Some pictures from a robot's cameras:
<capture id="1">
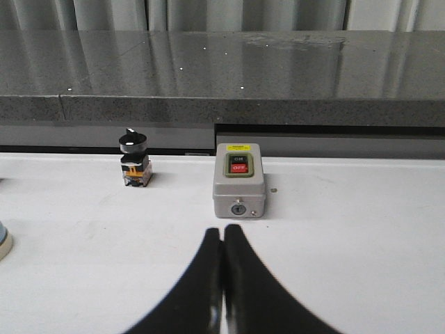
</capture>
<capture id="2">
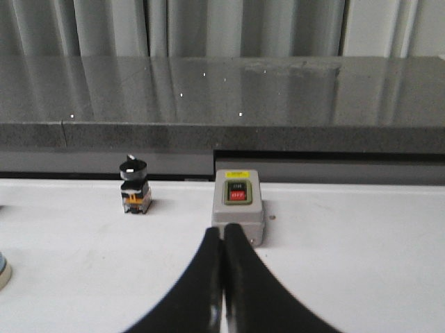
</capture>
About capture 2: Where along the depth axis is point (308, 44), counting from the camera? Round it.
~107cm

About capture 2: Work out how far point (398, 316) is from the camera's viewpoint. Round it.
~31cm

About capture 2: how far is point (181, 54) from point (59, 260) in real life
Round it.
~83cm

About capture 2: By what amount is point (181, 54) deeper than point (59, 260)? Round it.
~70cm

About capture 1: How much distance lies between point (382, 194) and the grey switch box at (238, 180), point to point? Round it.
~20cm

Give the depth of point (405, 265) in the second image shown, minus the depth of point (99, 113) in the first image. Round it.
-14cm

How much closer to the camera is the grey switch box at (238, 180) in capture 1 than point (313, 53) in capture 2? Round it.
70cm

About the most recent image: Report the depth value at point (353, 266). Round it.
~37cm

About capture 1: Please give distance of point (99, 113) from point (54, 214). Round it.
~16cm

